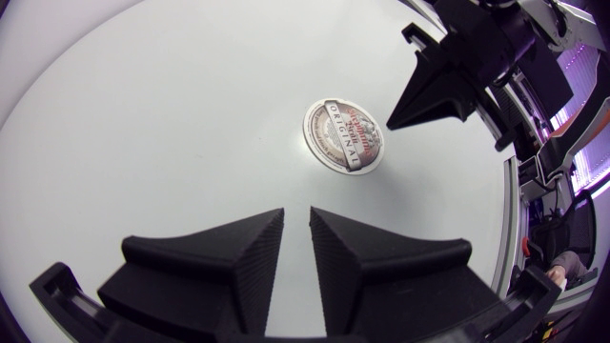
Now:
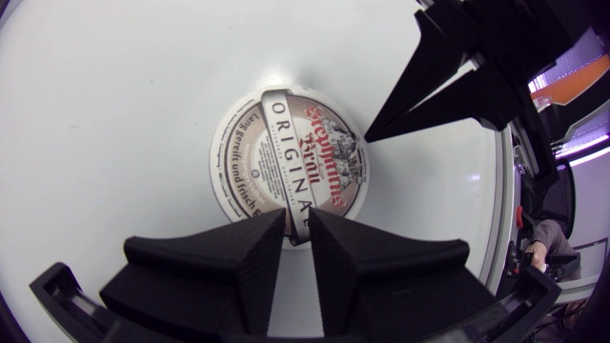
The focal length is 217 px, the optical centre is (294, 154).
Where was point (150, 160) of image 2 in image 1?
[261, 185]
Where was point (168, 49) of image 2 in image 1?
[268, 118]
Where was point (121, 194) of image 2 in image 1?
[239, 203]
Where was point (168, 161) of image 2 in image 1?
[273, 187]
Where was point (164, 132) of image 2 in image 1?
[270, 170]
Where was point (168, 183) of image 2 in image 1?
[272, 199]
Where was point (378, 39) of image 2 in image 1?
hidden
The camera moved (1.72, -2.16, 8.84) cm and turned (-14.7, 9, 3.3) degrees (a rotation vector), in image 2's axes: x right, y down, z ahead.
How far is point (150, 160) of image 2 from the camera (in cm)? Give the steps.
Match in image 1: (261, 185)
Lens distortion: too large to triangulate
Estimated depth ~ 9.6 cm
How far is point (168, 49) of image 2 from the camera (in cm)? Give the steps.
Match in image 1: (268, 118)
Lens distortion: too large to triangulate
Estimated depth ~ 11.1 cm
